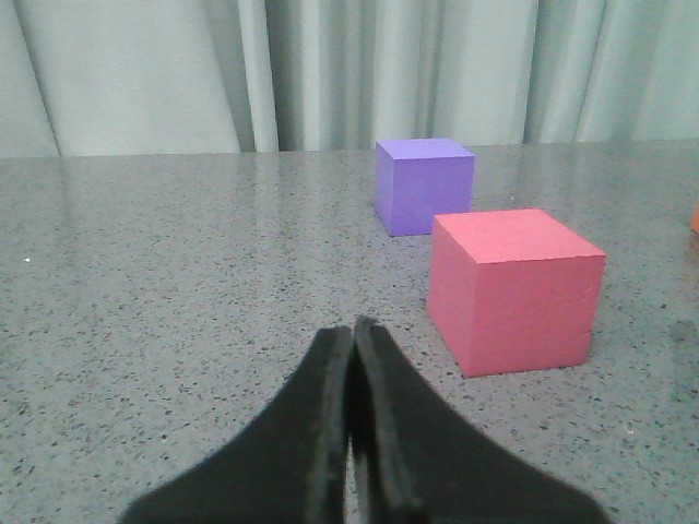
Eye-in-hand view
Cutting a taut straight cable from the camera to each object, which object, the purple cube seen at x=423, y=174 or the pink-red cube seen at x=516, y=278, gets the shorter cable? the pink-red cube
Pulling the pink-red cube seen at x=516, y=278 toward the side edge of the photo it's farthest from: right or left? left
